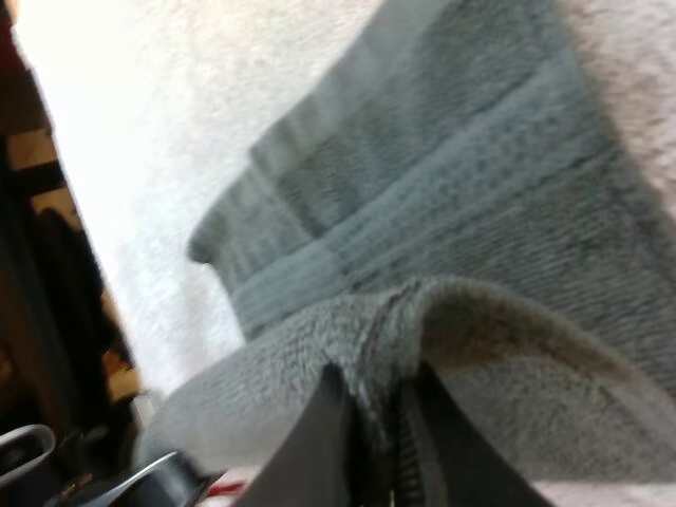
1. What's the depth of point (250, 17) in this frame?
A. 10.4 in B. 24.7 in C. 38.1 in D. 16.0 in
A
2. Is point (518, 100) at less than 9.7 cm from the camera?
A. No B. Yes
A
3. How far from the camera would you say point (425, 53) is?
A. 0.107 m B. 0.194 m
B
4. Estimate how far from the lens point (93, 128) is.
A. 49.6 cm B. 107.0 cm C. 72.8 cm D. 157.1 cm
A
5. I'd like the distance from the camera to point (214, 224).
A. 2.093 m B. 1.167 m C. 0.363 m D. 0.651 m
C
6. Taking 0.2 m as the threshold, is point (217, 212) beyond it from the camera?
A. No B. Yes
B
